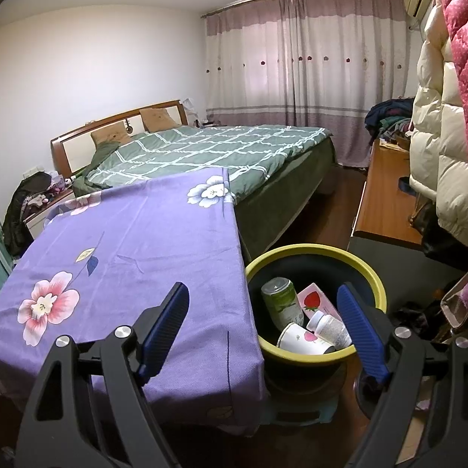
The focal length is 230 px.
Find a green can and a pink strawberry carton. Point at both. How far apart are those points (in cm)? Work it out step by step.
Green can: pixel (282, 301), depth ≈ 37.8 cm
Pink strawberry carton: pixel (315, 300), depth ≈ 40.9 cm
Offset across the image ≈ 6.6 cm
Depth offset = 40.9 − 37.8 = 3.1 cm
Total distance = √(offset across the image² + depth offset²) = √(6.6² + 3.1²) = 7.3 cm
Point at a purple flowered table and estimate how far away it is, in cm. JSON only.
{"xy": [126, 266], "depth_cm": 32.8}
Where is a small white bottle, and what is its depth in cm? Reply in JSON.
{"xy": [330, 328], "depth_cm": 34.8}
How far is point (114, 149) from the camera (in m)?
1.829
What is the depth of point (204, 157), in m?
1.490
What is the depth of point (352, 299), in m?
0.097
